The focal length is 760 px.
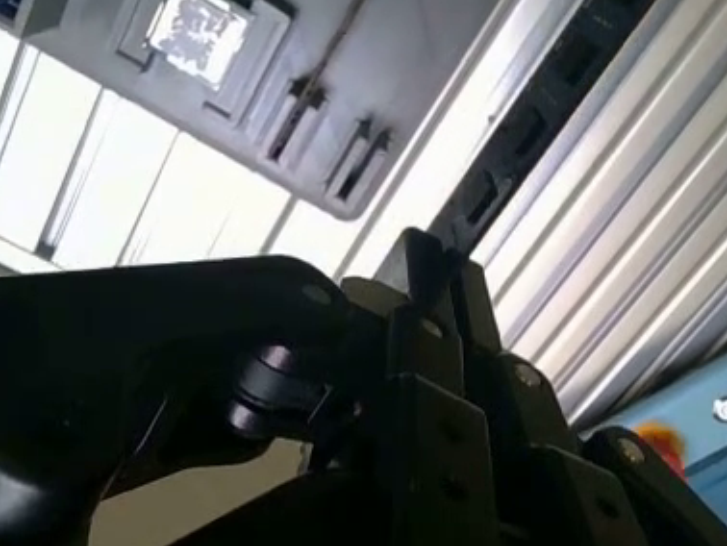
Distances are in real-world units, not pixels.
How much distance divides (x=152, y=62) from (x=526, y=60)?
0.169 metres

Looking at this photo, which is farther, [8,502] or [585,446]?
[585,446]

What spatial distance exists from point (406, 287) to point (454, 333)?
0.018m

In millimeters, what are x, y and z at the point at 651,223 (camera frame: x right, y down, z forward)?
(146, -25, 380)

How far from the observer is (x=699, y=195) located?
1.220ft

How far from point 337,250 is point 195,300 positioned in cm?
29.9

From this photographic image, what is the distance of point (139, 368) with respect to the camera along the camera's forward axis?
84 millimetres

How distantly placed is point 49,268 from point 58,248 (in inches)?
0.58

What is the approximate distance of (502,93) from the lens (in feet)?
1.173

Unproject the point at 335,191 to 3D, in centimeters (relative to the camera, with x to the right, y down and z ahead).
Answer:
(-1.2, -3.7, 35.0)

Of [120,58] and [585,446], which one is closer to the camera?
[585,446]

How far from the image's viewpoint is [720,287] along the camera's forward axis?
1.289 feet

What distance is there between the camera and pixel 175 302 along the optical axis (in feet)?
0.314

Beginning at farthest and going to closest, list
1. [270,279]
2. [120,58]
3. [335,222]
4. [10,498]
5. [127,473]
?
[335,222]
[120,58]
[270,279]
[127,473]
[10,498]

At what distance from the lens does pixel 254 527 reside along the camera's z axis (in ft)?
0.249

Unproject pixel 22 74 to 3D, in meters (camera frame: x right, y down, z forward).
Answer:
(-0.158, -0.092, 0.365)

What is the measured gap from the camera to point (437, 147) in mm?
370

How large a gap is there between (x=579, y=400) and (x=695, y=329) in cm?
7.5

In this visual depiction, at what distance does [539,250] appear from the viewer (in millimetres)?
390

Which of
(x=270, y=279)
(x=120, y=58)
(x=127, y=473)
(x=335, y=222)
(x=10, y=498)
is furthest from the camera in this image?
(x=335, y=222)

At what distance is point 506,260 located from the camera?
0.393 metres

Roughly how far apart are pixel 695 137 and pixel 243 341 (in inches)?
12.75

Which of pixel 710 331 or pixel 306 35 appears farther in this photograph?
pixel 710 331
